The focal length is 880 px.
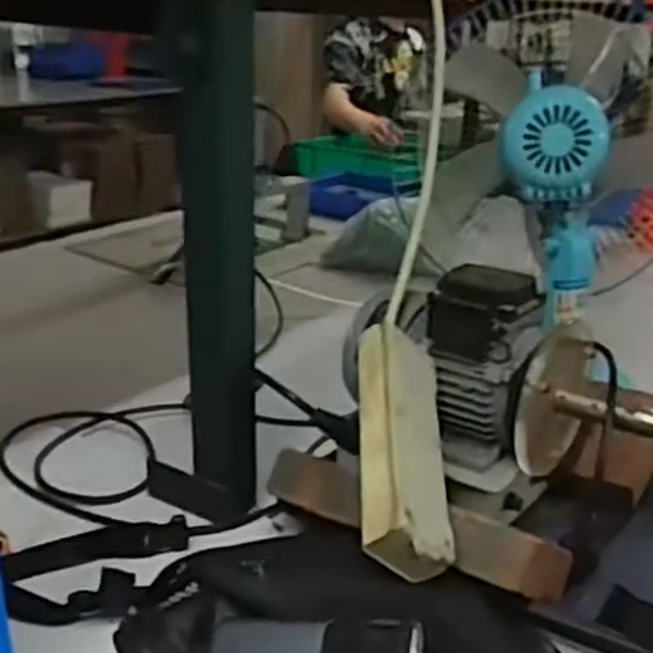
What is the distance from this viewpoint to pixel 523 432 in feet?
2.096

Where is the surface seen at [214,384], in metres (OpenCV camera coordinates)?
(-0.085, 0.045, 0.674)

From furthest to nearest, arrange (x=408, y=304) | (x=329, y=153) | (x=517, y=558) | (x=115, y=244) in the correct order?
(x=329, y=153), (x=115, y=244), (x=408, y=304), (x=517, y=558)

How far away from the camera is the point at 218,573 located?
1.901 feet

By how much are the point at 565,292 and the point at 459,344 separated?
0.771 feet

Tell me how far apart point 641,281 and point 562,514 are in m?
0.749

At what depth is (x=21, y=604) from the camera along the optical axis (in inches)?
24.70

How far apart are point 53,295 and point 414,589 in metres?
1.026

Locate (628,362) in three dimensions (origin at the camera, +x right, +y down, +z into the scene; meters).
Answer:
(0.424, 0.050, 1.230)

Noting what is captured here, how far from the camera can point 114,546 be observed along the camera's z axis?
67.6 centimetres

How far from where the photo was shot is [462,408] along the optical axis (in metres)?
0.679

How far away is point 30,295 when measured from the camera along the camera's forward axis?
56.37 inches

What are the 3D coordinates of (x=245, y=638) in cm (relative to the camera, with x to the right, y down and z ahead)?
(-4.6, 17.8, 49.5)

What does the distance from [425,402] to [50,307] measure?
960 millimetres

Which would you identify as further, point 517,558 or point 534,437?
point 534,437

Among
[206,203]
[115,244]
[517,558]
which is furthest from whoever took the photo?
[115,244]

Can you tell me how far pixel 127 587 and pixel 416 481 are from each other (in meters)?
0.221

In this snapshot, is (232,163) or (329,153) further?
(329,153)

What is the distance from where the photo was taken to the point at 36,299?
143.4cm

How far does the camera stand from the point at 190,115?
24.24 inches

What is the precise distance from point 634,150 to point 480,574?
93.6 centimetres

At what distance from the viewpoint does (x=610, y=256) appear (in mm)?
1371

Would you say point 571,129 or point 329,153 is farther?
point 329,153
